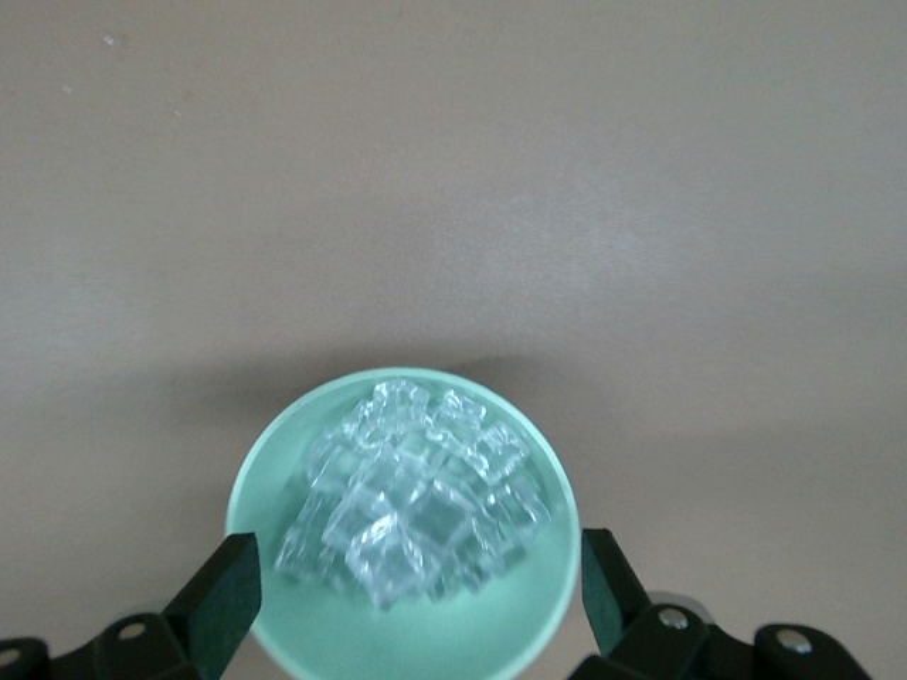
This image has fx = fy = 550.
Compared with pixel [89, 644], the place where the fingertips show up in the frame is higher.
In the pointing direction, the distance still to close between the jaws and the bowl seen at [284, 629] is 4.6 cm.
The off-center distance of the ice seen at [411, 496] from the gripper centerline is 0.7 cm left.
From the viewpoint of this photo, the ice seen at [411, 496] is 23.0 cm away.
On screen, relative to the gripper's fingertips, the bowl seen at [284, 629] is lower.
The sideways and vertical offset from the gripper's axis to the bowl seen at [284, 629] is 5.7 cm left and 6.0 cm down.
